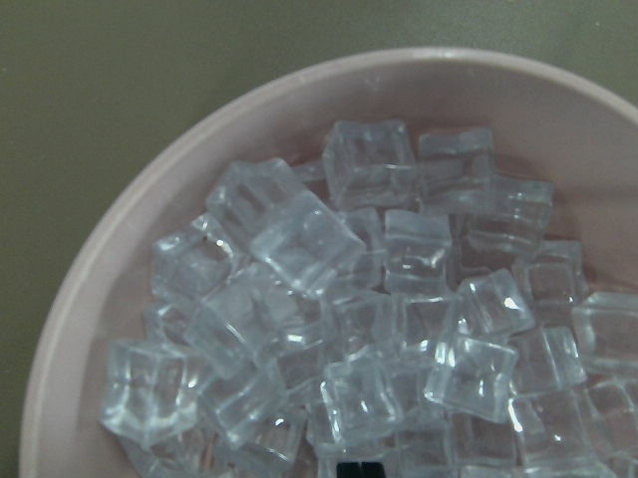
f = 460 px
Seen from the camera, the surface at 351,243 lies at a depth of 15.2 centimeters.
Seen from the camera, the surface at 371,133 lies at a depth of 14.6 centimeters.
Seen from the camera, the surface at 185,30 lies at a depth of 20.9 centimeters.
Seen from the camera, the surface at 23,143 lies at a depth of 20.1 centimeters.
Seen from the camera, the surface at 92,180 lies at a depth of 20.3 centimeters.
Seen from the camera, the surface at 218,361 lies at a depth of 14.4 centimeters.
